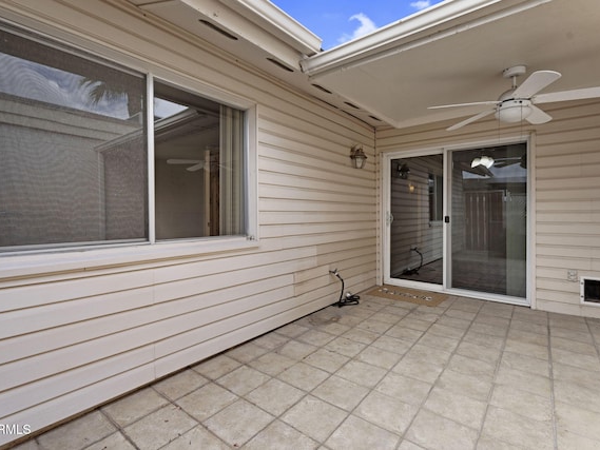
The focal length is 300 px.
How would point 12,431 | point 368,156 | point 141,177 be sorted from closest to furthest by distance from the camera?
1. point 12,431
2. point 141,177
3. point 368,156

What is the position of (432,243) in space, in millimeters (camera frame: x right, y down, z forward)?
(2000, 285, 4580)

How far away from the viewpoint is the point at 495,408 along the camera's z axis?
6.04 ft

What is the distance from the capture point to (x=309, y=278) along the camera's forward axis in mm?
3510

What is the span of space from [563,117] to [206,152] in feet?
13.0

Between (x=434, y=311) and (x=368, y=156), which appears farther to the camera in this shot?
(x=368, y=156)

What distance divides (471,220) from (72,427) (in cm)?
456

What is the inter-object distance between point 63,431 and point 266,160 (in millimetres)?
2384

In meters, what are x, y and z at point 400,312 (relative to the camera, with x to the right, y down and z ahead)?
(1.18, 1.03, 3.57)

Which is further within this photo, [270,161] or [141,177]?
[270,161]

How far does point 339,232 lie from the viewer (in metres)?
4.02

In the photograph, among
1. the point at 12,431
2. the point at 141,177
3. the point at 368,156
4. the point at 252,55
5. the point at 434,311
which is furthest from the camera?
the point at 368,156

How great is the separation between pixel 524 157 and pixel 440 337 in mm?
2603

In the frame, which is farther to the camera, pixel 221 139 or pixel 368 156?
pixel 368 156

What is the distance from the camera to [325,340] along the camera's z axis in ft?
9.12

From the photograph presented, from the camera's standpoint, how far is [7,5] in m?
1.48

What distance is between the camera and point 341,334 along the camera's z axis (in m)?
2.92

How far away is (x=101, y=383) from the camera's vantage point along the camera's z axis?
1.82 m

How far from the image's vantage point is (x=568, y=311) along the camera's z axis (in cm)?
350

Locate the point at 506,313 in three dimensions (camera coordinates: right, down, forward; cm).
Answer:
(239, 103, 354)

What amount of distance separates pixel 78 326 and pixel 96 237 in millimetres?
531

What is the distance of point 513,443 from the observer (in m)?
1.56

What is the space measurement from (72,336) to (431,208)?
4516 millimetres
